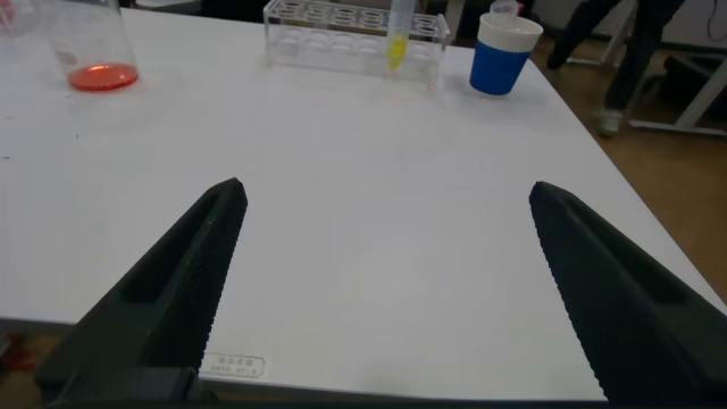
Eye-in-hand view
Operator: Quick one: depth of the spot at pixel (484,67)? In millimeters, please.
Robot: 477 mm
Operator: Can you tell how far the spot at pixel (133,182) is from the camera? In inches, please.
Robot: 12.4 in
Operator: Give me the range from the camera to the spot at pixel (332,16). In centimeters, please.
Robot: 50.3 cm
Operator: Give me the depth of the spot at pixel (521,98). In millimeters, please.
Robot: 508 mm
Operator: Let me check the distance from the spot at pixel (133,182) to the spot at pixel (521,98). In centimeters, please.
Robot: 47.9 cm
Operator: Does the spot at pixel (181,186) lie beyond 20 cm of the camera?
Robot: yes
